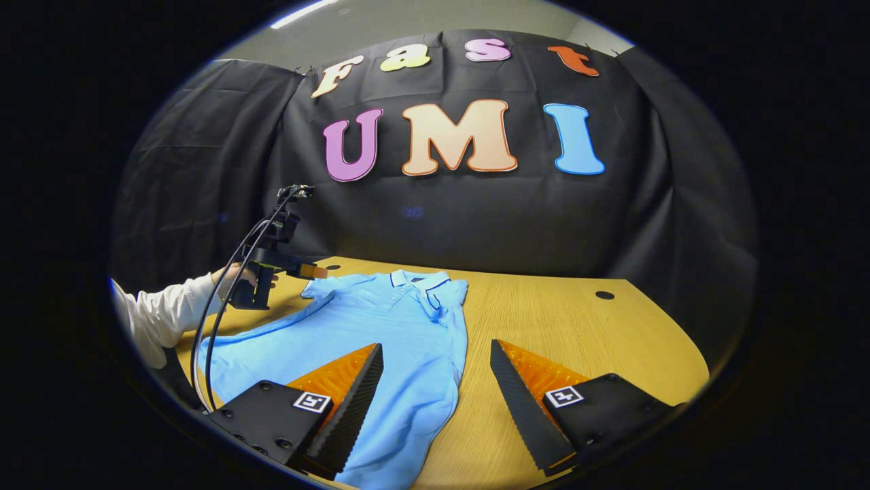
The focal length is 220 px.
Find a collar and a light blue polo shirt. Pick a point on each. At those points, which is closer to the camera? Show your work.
Collar: at (399, 278), depth ~ 60.0 cm
Light blue polo shirt: at (397, 308), depth ~ 43.9 cm
Comparison: 43.9 < 60.0
Closer: light blue polo shirt
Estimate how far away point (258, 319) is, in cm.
33.1
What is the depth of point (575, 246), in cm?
57.2
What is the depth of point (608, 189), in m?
0.483
